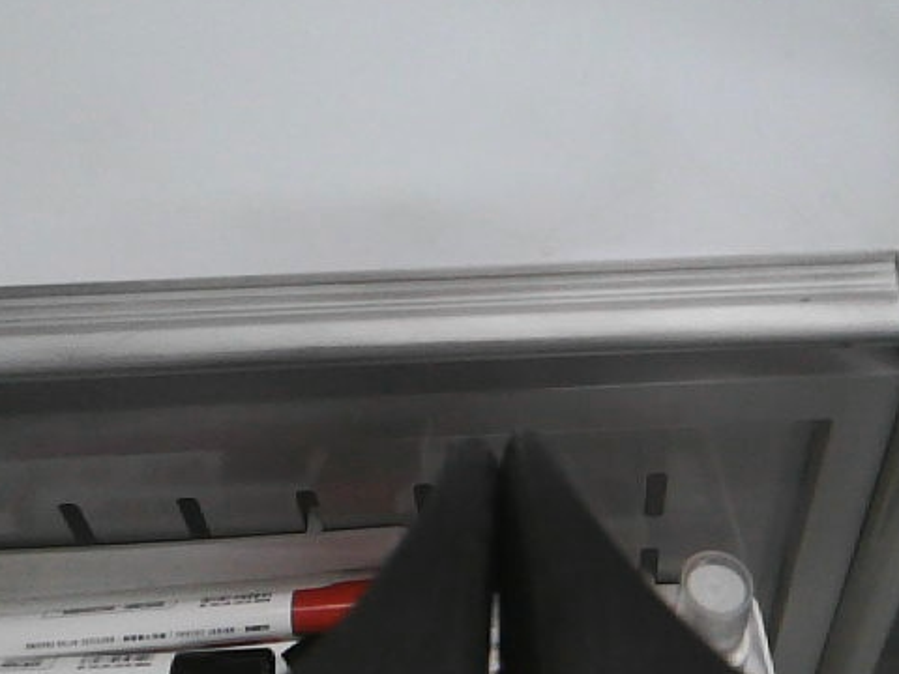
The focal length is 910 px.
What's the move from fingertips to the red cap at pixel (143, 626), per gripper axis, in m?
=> left 0.122 / down 0.158 / forward 0.153
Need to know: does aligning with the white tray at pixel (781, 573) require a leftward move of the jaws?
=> no
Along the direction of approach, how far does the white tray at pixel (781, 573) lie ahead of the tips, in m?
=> 0.160
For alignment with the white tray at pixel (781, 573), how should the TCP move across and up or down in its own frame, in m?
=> right 0.097 / down 0.145
